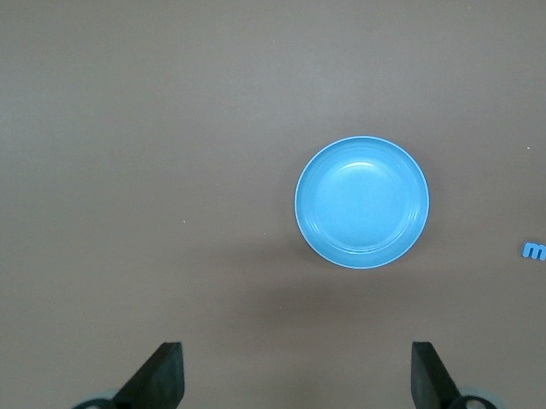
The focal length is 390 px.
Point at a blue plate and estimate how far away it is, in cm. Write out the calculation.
Position in the image: (361, 202)
Edge pixels: (294, 202), (429, 202)
Apparent size = 429 − 294 = 135 px
Actual size ≈ 19.8 cm
Distance = focal length × actual size / apparent size = 390 × 19.8 / 135 = 57.2 cm
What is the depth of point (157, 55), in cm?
57.4
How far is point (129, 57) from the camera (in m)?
0.574
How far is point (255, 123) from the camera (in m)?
0.584
